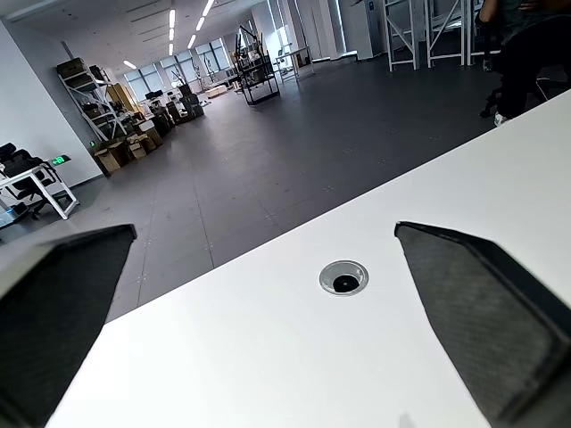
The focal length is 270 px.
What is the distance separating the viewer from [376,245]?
1.293ft

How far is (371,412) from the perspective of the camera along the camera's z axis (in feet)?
0.734

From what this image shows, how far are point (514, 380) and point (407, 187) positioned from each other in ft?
1.618

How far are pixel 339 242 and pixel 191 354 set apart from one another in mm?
259

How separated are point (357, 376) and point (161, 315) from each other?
30.4cm

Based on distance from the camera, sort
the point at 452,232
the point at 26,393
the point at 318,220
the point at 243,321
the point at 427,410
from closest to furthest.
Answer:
1. the point at 26,393
2. the point at 452,232
3. the point at 427,410
4. the point at 243,321
5. the point at 318,220

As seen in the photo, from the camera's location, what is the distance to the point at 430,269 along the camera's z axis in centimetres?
7.8

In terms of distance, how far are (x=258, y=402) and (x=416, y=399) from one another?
0.142m

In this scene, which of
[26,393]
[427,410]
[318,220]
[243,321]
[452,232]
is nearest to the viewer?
[26,393]

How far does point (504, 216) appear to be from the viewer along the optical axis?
1.190ft

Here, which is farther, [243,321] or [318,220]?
[318,220]

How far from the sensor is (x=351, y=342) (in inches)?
11.00

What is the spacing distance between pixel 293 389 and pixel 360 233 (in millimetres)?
249

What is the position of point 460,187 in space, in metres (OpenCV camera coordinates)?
(0.289, -0.062, 0.447)

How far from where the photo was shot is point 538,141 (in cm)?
49.1

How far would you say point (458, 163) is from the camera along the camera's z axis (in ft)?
1.675

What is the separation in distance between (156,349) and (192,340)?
0.171ft

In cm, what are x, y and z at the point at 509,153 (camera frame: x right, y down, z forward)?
(40.5, -12.9, 48.7)

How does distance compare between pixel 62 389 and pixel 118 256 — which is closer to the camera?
pixel 62 389

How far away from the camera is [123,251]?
9.1 cm

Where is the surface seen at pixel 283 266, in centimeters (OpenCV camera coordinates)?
(-0.4, 6.4, 41.9)

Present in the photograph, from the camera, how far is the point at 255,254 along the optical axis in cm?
47.2
